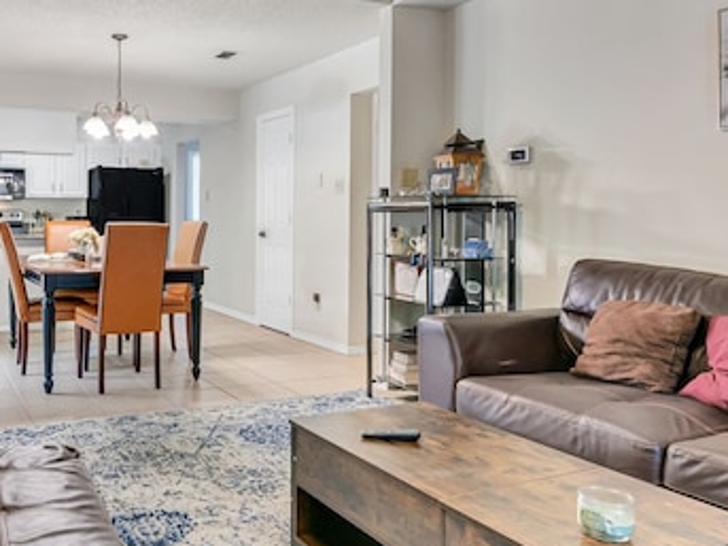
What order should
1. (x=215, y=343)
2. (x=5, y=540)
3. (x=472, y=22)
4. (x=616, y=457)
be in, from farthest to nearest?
(x=215, y=343) > (x=472, y=22) > (x=616, y=457) > (x=5, y=540)

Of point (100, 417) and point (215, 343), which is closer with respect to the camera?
point (100, 417)

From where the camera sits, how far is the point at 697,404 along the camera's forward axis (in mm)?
2786

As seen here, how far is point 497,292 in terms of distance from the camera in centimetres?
447

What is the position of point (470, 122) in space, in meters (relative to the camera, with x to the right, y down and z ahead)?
(0.64, -0.94, 4.57)

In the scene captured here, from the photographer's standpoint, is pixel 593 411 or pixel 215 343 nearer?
pixel 593 411

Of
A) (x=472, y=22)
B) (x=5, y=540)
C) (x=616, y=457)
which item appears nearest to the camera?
(x=5, y=540)

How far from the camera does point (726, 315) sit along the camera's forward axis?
9.95ft

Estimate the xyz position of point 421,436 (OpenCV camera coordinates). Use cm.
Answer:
(16, 48, 226)

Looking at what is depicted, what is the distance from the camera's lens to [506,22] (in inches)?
168

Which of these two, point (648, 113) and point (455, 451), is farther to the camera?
point (648, 113)

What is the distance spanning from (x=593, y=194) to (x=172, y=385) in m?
2.65

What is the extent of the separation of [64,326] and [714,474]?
220 inches

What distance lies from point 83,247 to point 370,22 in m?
2.58

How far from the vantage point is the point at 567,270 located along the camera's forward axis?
4057 millimetres

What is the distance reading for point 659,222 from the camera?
3.59 meters

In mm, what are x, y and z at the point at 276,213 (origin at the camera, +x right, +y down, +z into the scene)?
(-812, -551, 6634)

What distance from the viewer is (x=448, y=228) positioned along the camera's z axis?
4678 millimetres

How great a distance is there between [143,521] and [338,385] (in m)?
2.26

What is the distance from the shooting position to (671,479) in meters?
2.41

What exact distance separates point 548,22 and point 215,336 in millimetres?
3807

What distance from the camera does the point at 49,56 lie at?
5440mm

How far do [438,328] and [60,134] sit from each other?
5287 mm
